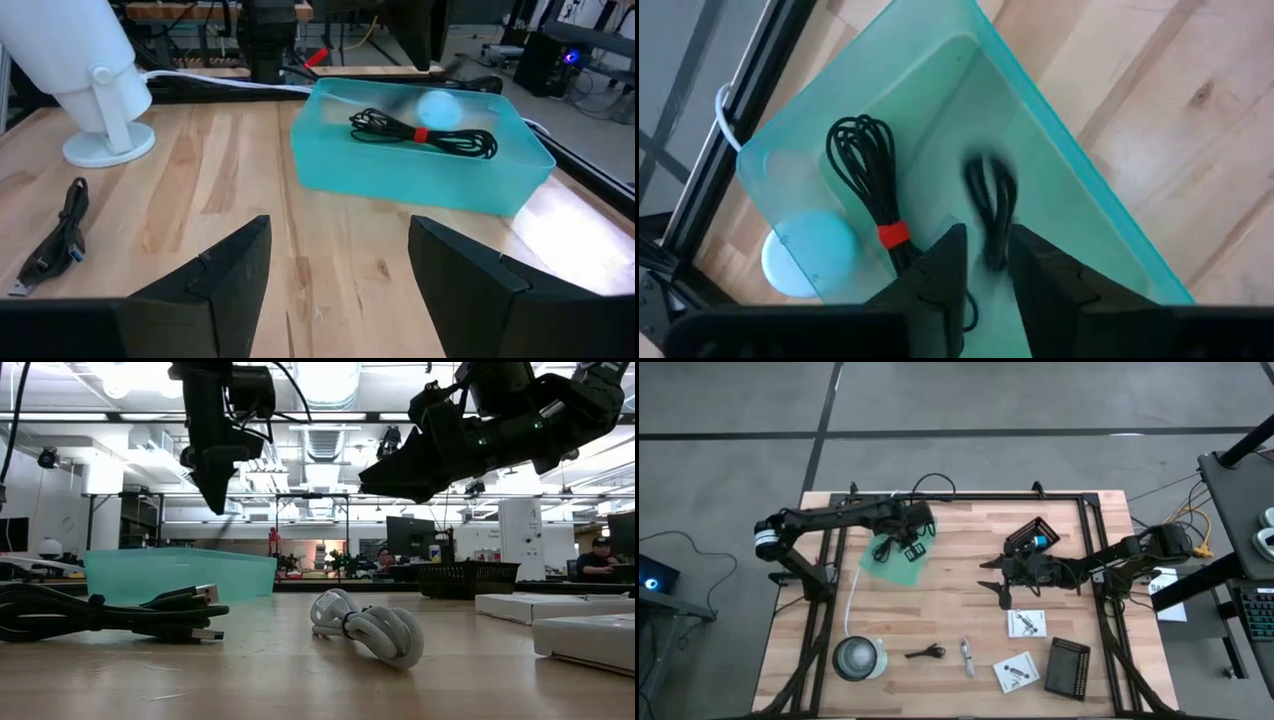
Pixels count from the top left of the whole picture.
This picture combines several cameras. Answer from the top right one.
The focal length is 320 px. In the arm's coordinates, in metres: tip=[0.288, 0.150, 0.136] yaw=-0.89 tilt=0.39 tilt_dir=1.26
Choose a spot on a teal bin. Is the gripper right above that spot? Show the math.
Teal bin: at (1105, 198)
Where the gripper would land: (1014, 202)
Offset right in the image ≈ 0.066 m
Offset up in the image ≈ 0.004 m
Image right, in the arm's axes = (cos(yaw), sin(yaw)) = (cos(-0.89), sin(-0.89)) = (0.629, -0.777)
Image up, in the arm's axes = (-sin(yaw), cos(yaw)) = (0.777, 0.629)
Move = offset right · image right + offset up · image up = 0.066 · (0.629, -0.777) + 0.004 · (0.777, 0.629) = (0.045, -0.049) m
Target = tip + move = (0.288, 0.150) + (0.045, -0.049) = (0.333, 0.101) m
Length of the move = √(0.045² + (-0.049)²) = 0.067 m
Lined up (within 0.02 m)? 0.067 ≥ 0.02, so no
